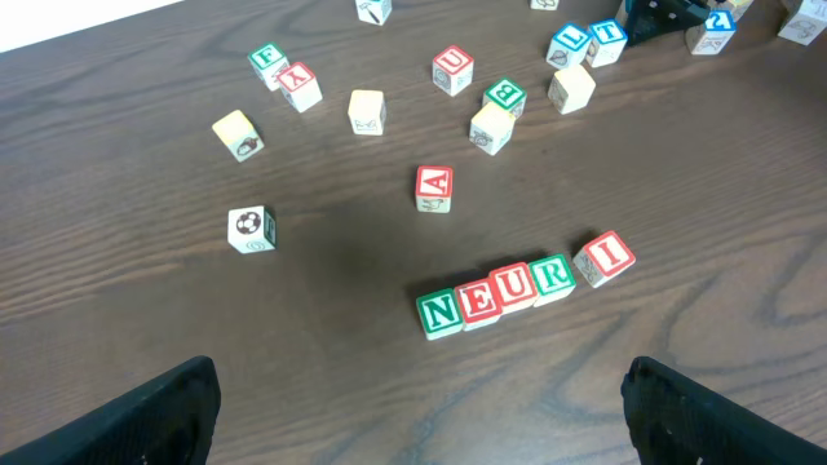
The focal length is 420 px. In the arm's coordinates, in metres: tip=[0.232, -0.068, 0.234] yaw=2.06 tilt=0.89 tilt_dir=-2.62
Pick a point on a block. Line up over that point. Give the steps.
Block: at (604, 257)
Going straight down, the gripper lands at: (425, 411)
Error right in the image ≈ 0.139 m
Error up in the image ≈ 0.111 m
Image right, in the arm's axes = (cos(yaw), sin(yaw)) = (cos(2.06), sin(2.06)) = (-0.470, 0.883)
Image up, in the arm's axes = (-sin(yaw), cos(yaw)) = (-0.883, -0.470)
Move = error right * image right + error up * image up = 0.139 * (-0.470, 0.883) + 0.111 * (-0.883, -0.470) = (-0.163, 0.071) m
Goal = tip + move = (0.232, -0.068) + (-0.163, 0.071) = (0.069, 0.003) m
Length of the move = sqrt((-0.163)^2 + 0.071^2) = 0.178 m
Lined up already (within 0.02 m)? 0.178 >= 0.02, so no
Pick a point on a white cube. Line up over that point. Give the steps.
White cube: at (573, 85)
Going straight down, the gripper lands at: (425, 411)
Error right in the image ≈ 0.139 m
Error up in the image ≈ 0.281 m
Image right, in the arm's axes = (cos(yaw), sin(yaw)) = (cos(2.06), sin(2.06)) = (-0.470, 0.883)
Image up, in the arm's axes = (-sin(yaw), cos(yaw)) = (-0.883, -0.470)
Move = error right * image right + error up * image up = 0.139 * (-0.470, 0.883) + 0.281 * (-0.883, -0.470) = (-0.313, -0.009) m
Goal = tip + move = (0.232, -0.068) + (-0.313, -0.009) = (-0.081, -0.077) m
Length of the move = sqrt((-0.313)^2 + (-0.009)^2) = 0.313 m
Lined up already (within 0.02 m)? 0.313 >= 0.02, so no
